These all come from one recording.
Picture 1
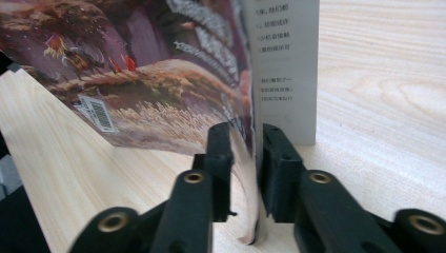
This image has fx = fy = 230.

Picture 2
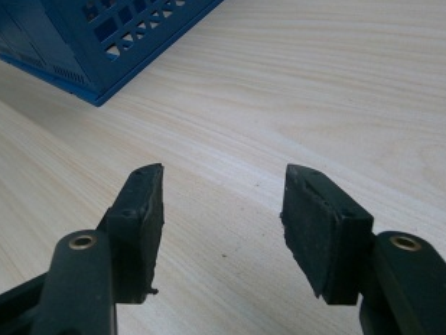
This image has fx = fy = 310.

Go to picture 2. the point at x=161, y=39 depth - 289 millimeters
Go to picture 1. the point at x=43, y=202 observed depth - 208 millimeters
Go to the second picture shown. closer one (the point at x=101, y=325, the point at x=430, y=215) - the point at x=101, y=325
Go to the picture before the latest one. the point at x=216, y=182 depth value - 75 millimeters
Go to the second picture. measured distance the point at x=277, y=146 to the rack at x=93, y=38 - 166 millimeters
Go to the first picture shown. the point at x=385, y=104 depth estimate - 164 millimeters
